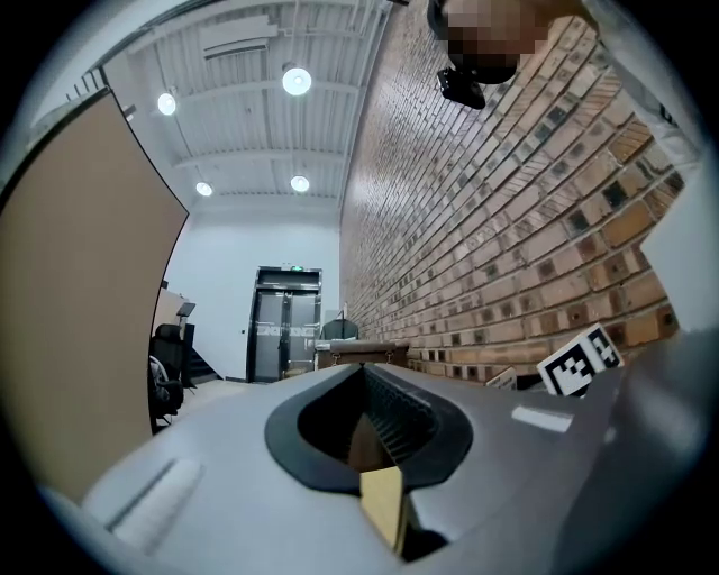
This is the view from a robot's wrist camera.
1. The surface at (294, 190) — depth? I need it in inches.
196.4in
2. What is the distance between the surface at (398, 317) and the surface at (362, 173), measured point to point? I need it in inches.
90.7in
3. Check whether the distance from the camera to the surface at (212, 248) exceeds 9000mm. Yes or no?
no
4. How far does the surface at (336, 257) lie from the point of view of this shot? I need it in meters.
4.994m
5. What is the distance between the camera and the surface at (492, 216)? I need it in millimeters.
426mm
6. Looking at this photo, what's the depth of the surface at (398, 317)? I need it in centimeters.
106.8cm
